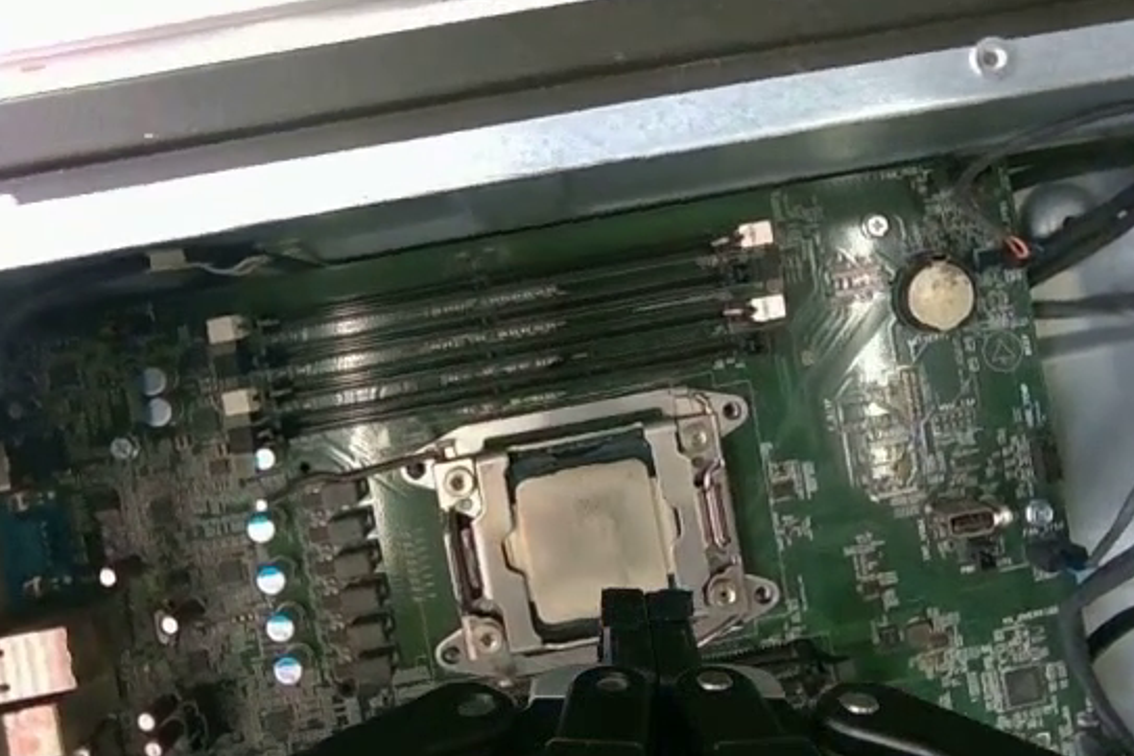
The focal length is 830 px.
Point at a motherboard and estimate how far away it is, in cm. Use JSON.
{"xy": [353, 485], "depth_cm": 23.5}
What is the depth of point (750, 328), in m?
0.24
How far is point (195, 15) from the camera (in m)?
0.26
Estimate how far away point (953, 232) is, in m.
0.25
